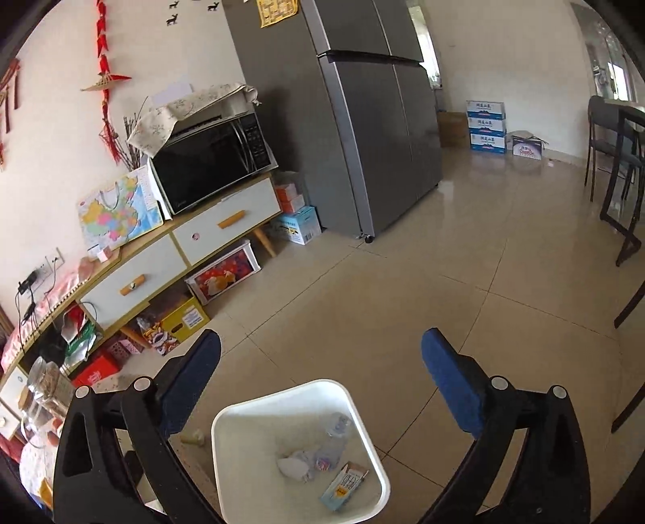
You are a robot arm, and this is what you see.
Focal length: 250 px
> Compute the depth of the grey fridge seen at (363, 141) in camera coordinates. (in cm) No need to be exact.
84
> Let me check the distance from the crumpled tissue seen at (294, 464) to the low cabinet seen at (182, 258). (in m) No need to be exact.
0.80
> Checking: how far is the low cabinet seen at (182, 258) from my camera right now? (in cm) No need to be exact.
85
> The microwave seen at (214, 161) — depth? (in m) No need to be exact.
0.80
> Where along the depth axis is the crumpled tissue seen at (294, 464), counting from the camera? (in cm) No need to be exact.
38
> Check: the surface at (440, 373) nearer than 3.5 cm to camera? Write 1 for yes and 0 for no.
0
